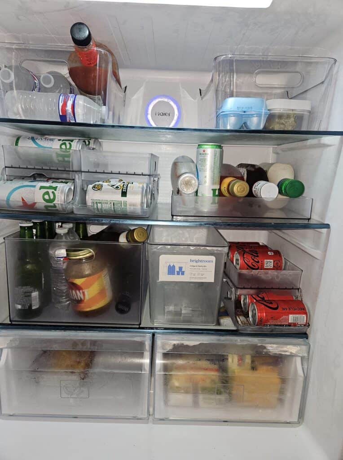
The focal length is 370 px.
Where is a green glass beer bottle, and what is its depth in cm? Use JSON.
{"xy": [28, 276], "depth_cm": 77.3}
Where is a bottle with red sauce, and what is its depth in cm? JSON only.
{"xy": [90, 64], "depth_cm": 69.6}
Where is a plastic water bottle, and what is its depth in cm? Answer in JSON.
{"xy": [53, 107], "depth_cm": 68.5}
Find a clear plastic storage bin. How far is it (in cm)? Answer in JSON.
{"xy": [229, 378], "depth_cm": 77.6}
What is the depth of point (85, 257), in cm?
74.5
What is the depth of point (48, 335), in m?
0.76
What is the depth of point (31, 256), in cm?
76.6
